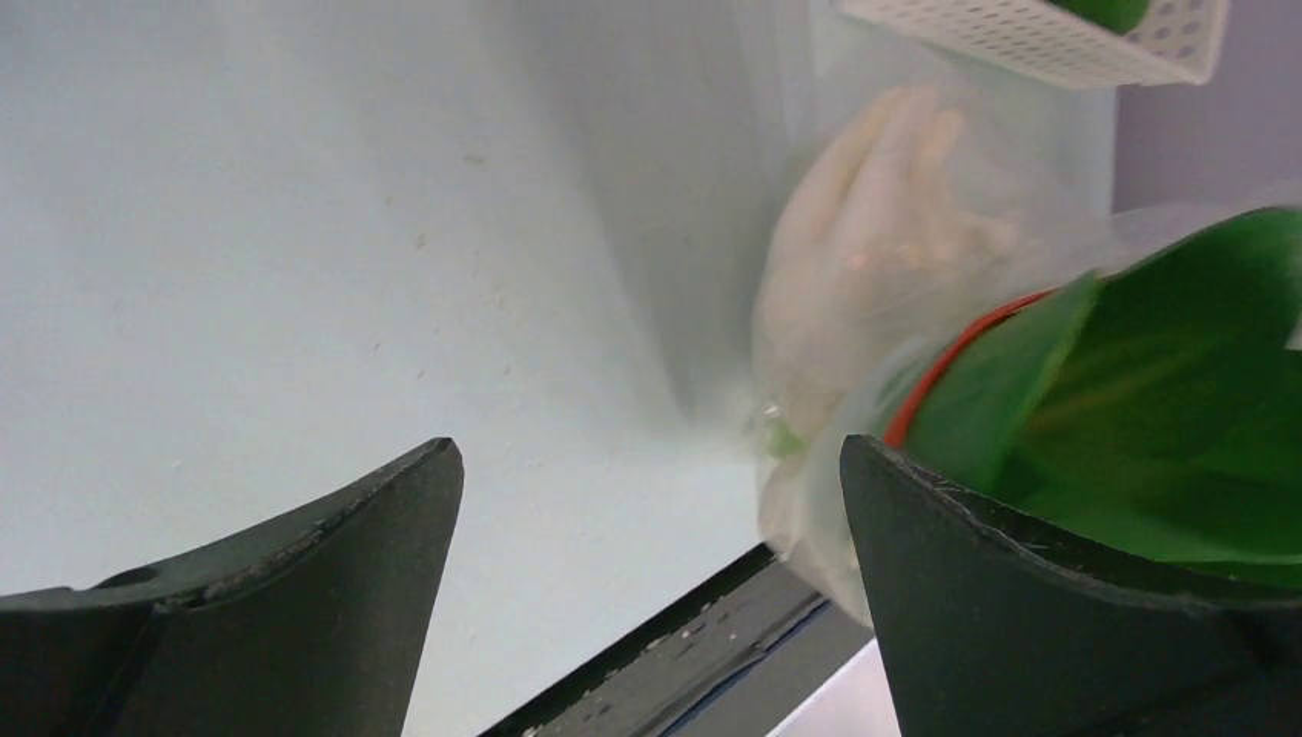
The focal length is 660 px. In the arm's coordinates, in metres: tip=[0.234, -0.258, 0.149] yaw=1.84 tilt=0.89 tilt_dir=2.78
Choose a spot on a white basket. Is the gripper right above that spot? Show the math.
White basket: at (1027, 37)
Spot straight below the gripper: (445, 363)
Error right in the picture ≈ 0.307 m
Error up in the picture ≈ 0.155 m
Picture right, in the arm's axes = (cos(yaw), sin(yaw)) = (cos(1.84), sin(1.84)) = (-0.266, 0.964)
Picture up, in the arm's axes = (-sin(yaw), cos(yaw)) = (-0.964, -0.266)
Move = error right × picture right + error up × picture up = 0.307 × (-0.266, 0.964) + 0.155 × (-0.964, -0.266) = (-0.231, 0.255) m
New position = tip + move = (0.234, -0.258) + (-0.231, 0.255) = (0.003, -0.003) m
Distance to move = √((-0.231)² + 0.255²) = 0.344 m
Lined up (within 0.02 m)? 0.344 ≥ 0.02, so no
